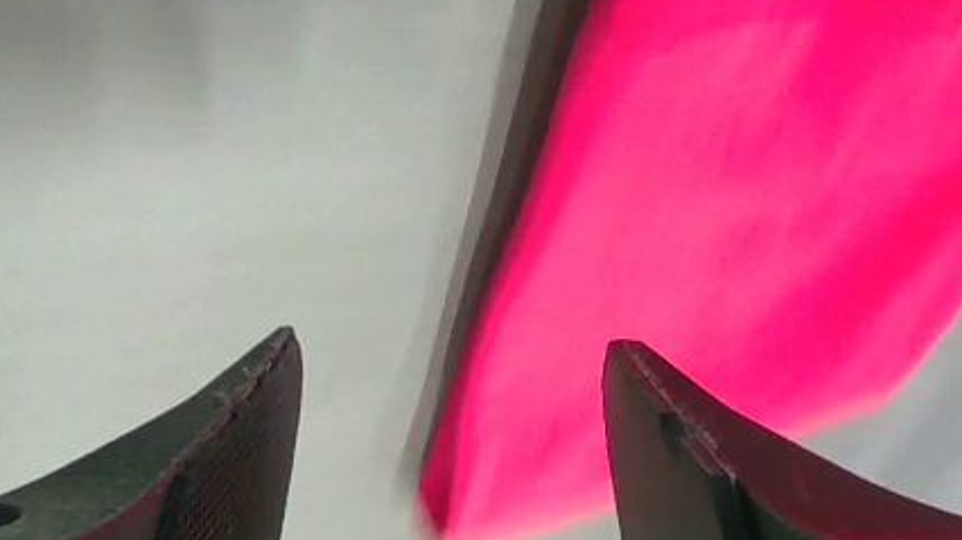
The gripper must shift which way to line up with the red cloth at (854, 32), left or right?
Right
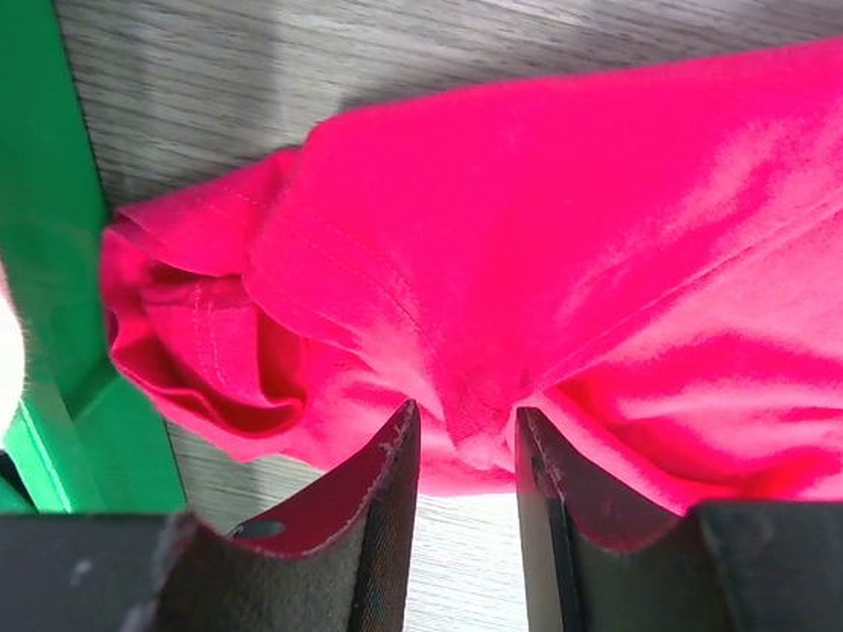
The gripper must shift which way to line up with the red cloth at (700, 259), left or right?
Right
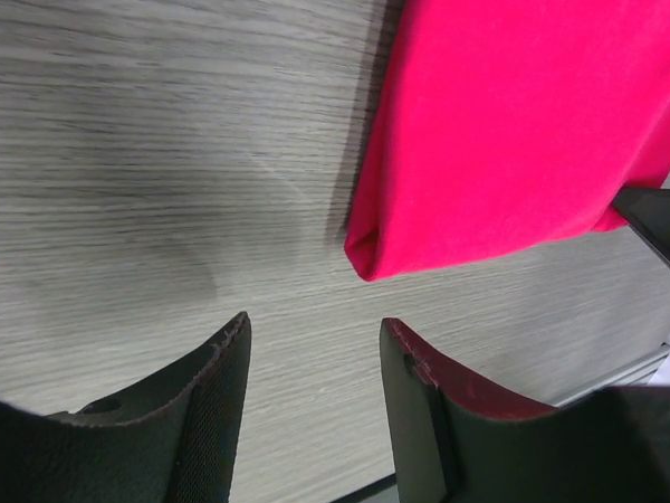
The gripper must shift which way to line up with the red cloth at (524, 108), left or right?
Right
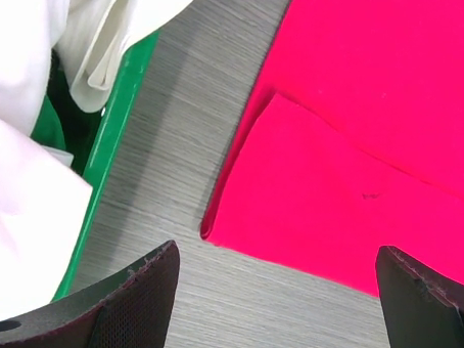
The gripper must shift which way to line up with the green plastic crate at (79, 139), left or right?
Left
